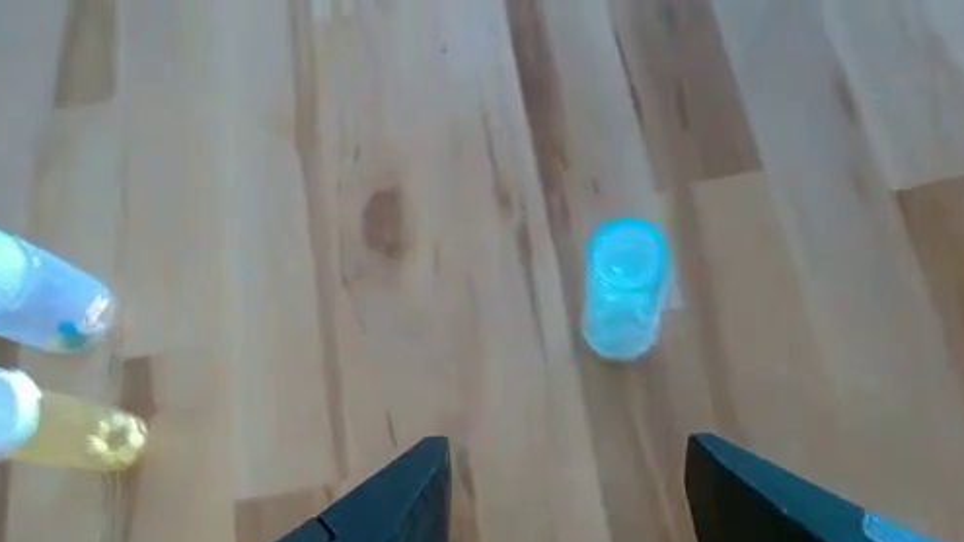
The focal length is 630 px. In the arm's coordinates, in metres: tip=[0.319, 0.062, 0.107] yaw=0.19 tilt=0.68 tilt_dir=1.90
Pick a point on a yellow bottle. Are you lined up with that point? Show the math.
Yellow bottle: pixel (2, 420)
Going straight down, the gripper lands at: (587, 508)
Gap right in the picture ≈ -0.166 m
Gap up in the picture ≈ 0.020 m
Picture right, in the arm's axes = (cos(yaw), sin(yaw)) = (cos(0.19), sin(0.19)) = (0.982, 0.189)
Picture up, in the arm's axes = (-sin(yaw), cos(yaw)) = (-0.189, 0.982)
Move = gap right × picture right + gap up × picture up = -0.166 × (0.982, 0.189) + 0.020 × (-0.189, 0.982) = (-0.167, -0.012) m
Goal = tip + move = (0.319, 0.062) + (-0.167, -0.012) = (0.152, 0.050) m
Length of the move = √((-0.167)² + (-0.012)²) = 0.167 m
Lined up (within 0.02 m)? 0.167 ≥ 0.02, so no
